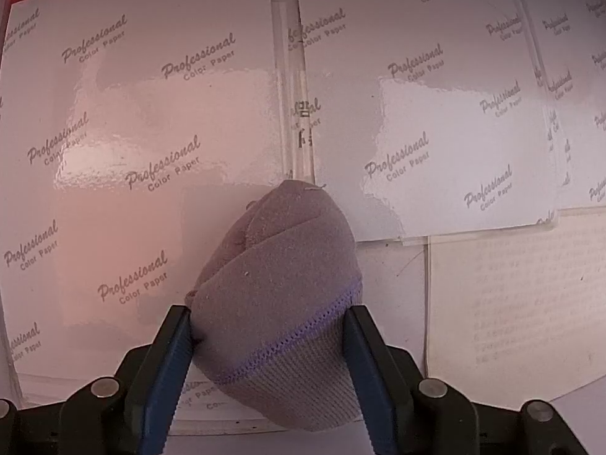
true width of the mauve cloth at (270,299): 2.0 in.
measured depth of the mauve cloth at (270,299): 4.4 in.
